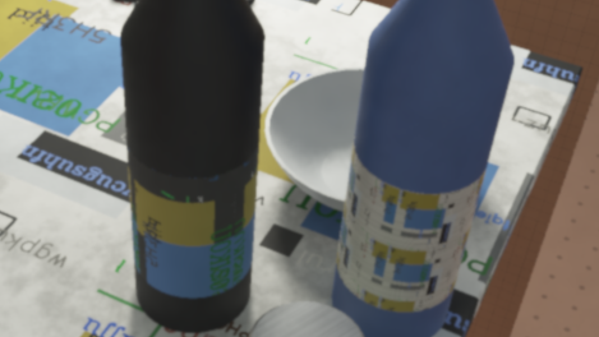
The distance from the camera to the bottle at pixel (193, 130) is 591 millimetres.
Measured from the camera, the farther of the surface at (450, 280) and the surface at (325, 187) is the surface at (325, 187).
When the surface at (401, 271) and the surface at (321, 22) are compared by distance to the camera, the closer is the surface at (401, 271).
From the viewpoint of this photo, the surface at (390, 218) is 643 millimetres away.
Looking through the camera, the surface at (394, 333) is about 715 millimetres away.
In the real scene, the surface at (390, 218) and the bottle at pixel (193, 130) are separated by 143 millimetres, point to point.
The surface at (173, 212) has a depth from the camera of 638 millimetres.
